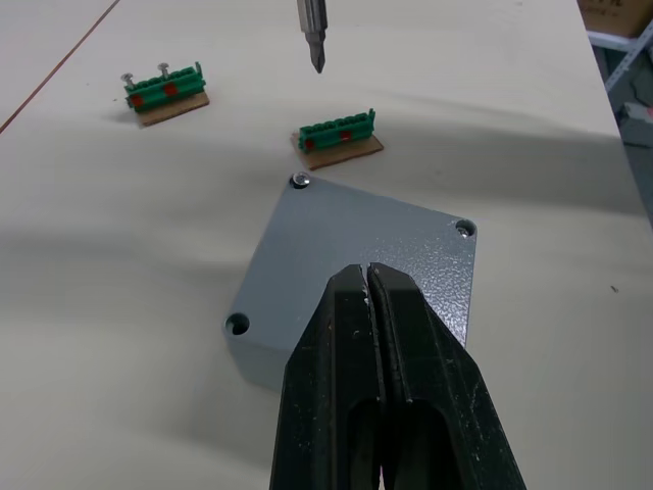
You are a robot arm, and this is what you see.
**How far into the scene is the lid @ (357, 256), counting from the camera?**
13.4 cm

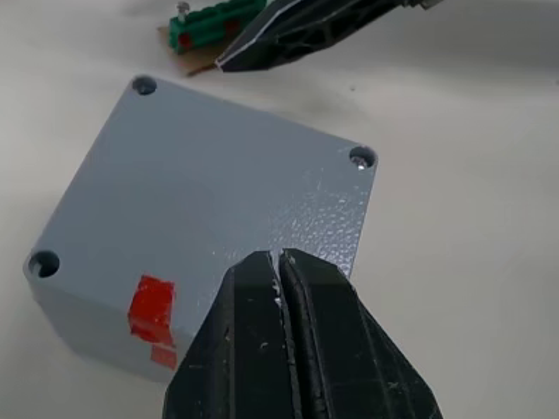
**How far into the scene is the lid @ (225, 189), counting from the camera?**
14.6 cm

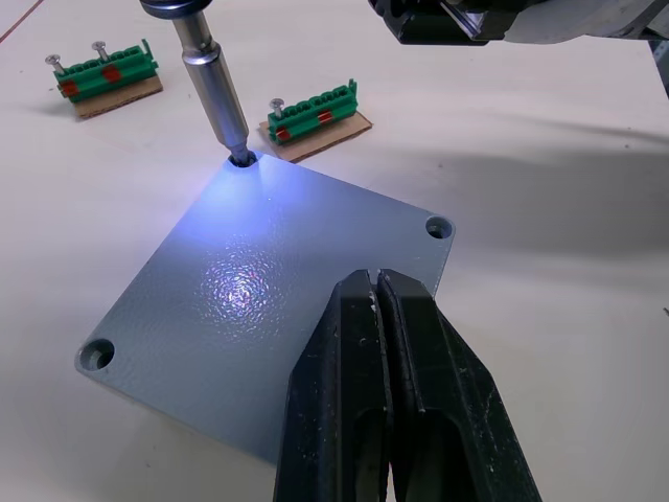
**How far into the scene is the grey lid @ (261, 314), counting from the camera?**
10.1 cm

